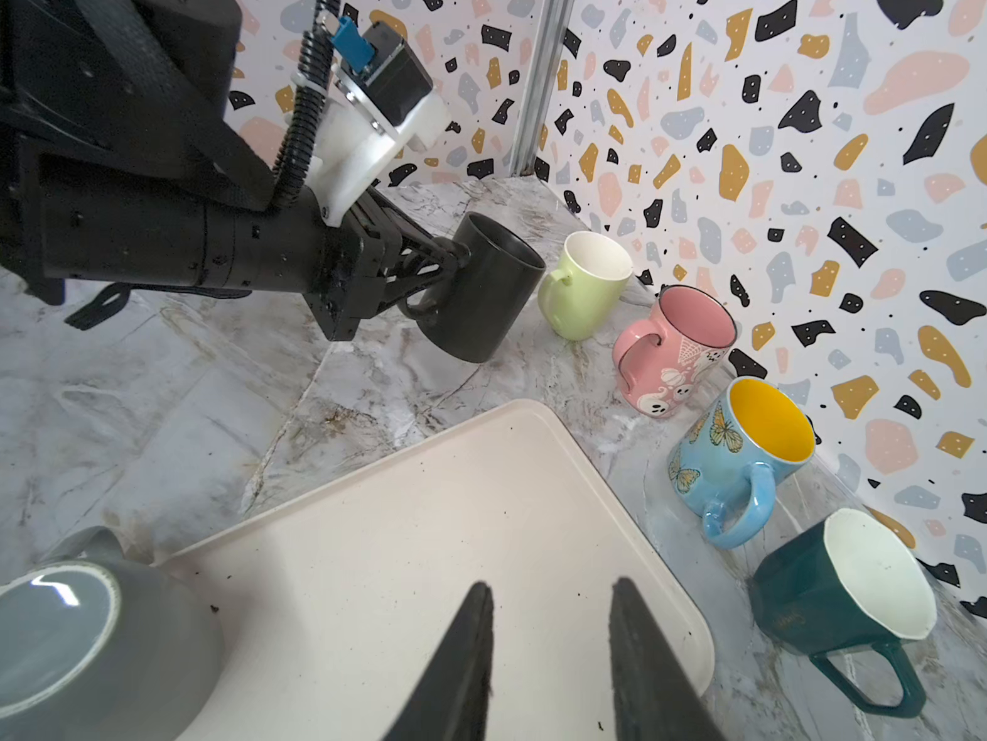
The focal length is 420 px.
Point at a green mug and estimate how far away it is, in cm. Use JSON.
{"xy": [581, 289], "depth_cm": 45.9}
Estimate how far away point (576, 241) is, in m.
0.489
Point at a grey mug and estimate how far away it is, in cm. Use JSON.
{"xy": [91, 648], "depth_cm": 17.0}
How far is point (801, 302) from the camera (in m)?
0.521
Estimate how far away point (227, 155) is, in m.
0.173
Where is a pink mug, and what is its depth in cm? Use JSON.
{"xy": [668, 346], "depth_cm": 41.2}
